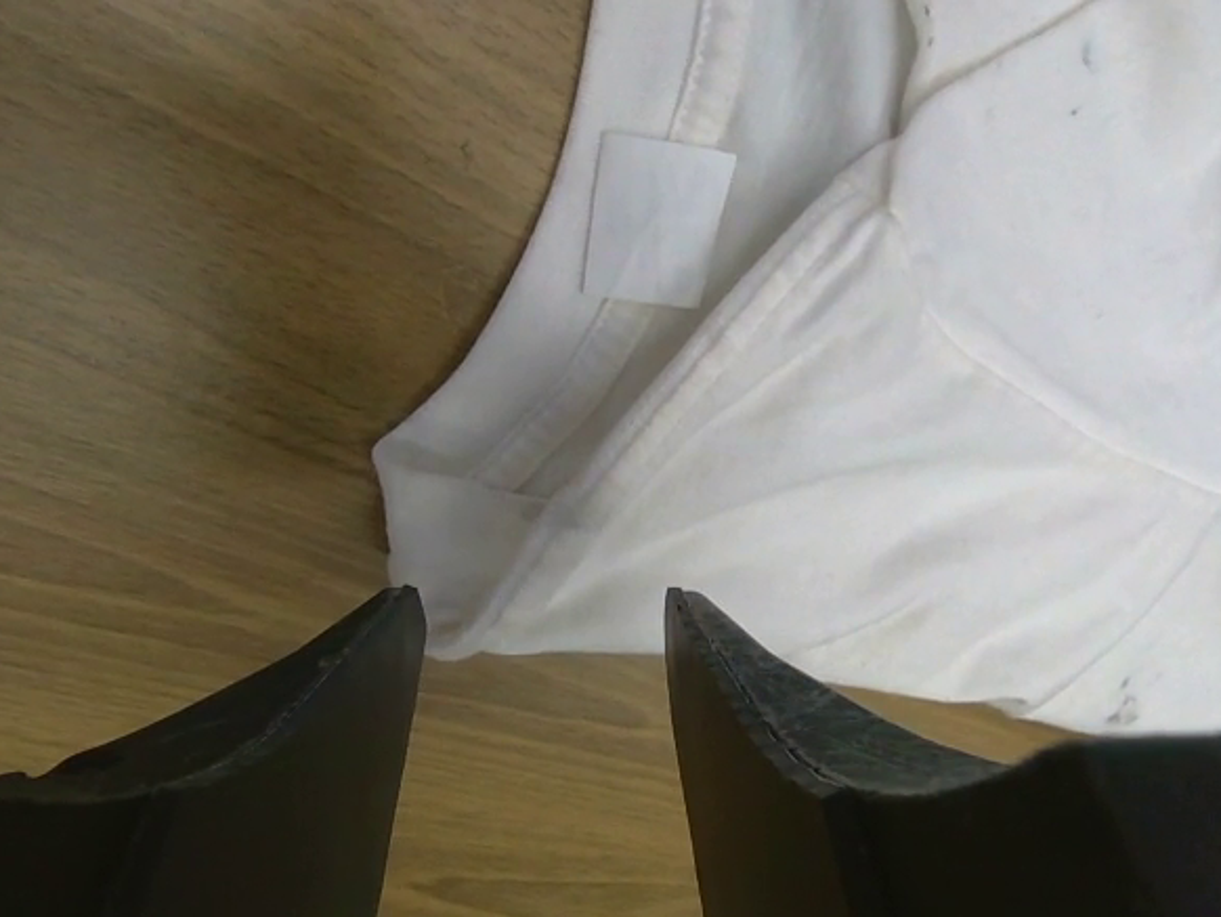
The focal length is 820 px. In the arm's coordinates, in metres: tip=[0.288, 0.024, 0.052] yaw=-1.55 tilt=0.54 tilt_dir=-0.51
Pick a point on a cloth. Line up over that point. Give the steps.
Cloth: pixel (934, 431)
Where the gripper would land: (504, 529)
Offset right in the picture ~ 0.103 m
Offset up in the picture ~ 0.013 m
Picture right, in the arm's axes = (cos(yaw), sin(yaw)) = (cos(-1.55), sin(-1.55)) = (0.021, -1.000)
Picture up, in the arm's axes = (-sin(yaw), cos(yaw)) = (1.000, 0.021)
Move = offset right * picture right + offset up * picture up = 0.103 * (0.021, -1.000) + 0.013 * (1.000, 0.021) = (0.015, -0.103) m
New position = tip + move = (0.288, 0.024) + (0.015, -0.103) = (0.303, -0.079) m
Distance to move = sqrt(0.015**2 + (-0.103)**2) = 0.104 m
Lined up before the move (within 0.02 m)? 0.104 >= 0.02, so no
